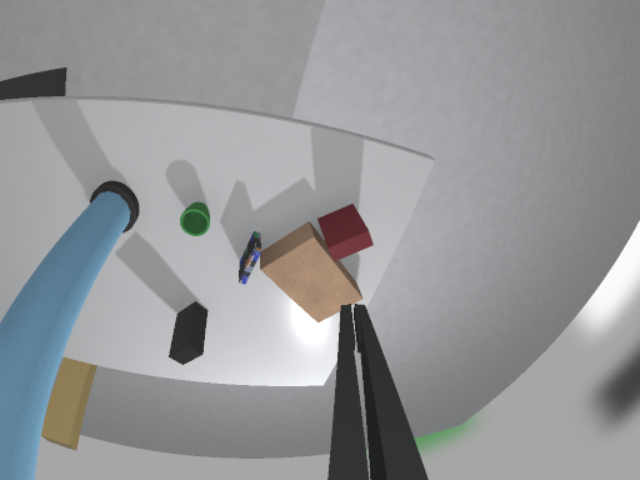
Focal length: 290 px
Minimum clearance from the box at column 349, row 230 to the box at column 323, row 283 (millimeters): 8 mm
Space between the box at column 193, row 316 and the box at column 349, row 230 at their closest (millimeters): 293 mm
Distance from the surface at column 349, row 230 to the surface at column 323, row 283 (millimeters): 125 mm
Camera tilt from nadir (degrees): 36 deg
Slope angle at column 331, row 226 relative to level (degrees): 90 deg
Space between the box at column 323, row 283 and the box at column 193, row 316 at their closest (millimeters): 180 mm
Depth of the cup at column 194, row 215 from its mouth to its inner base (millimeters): 34 mm
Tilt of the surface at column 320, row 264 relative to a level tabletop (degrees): 0 deg
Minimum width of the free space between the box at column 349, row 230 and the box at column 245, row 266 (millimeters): 98 mm
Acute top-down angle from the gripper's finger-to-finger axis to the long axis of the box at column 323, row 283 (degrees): 59 deg
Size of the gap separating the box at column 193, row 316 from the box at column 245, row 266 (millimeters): 140 mm
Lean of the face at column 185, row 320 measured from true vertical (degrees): 0 deg
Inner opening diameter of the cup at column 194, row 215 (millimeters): 40 mm
